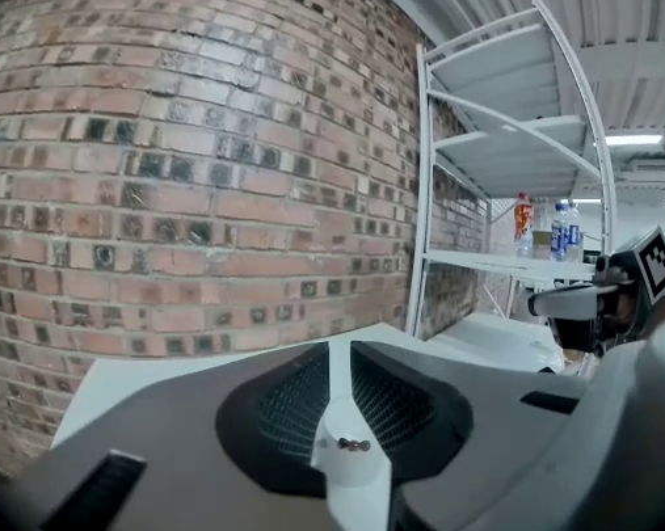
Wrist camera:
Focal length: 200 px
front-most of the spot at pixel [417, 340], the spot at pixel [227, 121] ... The spot at pixel [227, 121].
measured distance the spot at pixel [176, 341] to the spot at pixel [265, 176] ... 41.3 cm.
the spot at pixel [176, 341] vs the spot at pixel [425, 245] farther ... The spot at pixel [425, 245].
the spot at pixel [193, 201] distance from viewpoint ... 33.9 cm.
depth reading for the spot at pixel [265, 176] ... 40.6 cm.
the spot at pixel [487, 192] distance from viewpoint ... 103.8 cm.
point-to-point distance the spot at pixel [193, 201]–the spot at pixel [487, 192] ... 152.2 cm.
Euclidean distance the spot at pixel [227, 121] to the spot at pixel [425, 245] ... 71.5 cm.
